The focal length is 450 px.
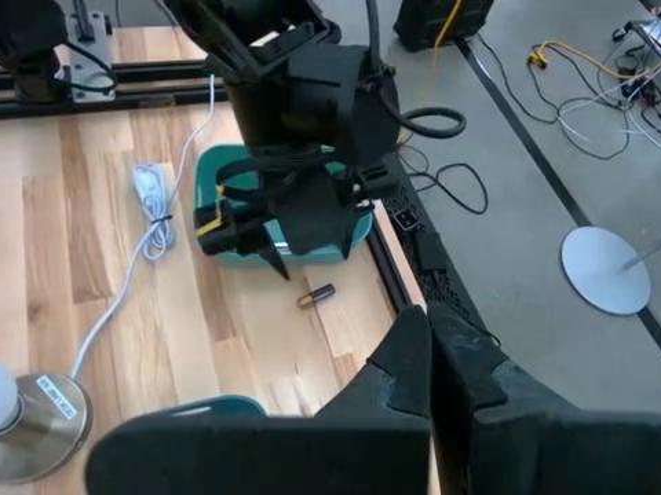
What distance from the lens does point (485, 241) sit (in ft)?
5.683

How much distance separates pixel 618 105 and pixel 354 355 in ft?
8.484

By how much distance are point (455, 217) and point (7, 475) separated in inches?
62.83

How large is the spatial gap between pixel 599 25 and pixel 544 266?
2057 millimetres

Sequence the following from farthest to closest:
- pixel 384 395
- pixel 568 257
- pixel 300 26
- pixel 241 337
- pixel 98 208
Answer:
pixel 568 257
pixel 98 208
pixel 241 337
pixel 300 26
pixel 384 395

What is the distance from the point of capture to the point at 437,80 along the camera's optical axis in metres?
2.186

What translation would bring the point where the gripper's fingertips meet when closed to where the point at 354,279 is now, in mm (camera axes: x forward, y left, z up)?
(483, -12, -24)

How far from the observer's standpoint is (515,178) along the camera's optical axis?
1932 millimetres

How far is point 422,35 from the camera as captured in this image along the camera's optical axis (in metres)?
2.169

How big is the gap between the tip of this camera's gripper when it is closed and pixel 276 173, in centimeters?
27.0

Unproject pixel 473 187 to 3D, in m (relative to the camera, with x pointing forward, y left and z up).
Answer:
(1.865, -0.615, 0.257)

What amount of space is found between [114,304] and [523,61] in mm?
2545

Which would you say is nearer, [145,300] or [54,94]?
[145,300]

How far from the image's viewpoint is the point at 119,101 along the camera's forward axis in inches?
25.96

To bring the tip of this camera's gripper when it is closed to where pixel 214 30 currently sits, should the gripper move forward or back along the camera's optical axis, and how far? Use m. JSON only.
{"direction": "forward", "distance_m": 0.183}

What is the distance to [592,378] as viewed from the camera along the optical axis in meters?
1.494

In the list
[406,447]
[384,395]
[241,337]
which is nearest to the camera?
[406,447]

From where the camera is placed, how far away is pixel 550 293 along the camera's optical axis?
1.650 meters

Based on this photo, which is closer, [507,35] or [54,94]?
[54,94]

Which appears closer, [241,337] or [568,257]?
[241,337]

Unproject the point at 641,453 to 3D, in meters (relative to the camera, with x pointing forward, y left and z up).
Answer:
(0.032, -0.024, -0.016)

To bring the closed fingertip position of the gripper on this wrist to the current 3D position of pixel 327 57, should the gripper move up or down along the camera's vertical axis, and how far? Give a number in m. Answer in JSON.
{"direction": "up", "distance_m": 0.141}

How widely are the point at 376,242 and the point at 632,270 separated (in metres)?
1.651

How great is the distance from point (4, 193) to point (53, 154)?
0.244ft

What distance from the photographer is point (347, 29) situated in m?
2.254

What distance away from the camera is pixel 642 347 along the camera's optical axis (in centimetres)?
158.6

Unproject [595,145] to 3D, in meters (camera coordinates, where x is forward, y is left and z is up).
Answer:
(2.138, -1.350, 0.523)
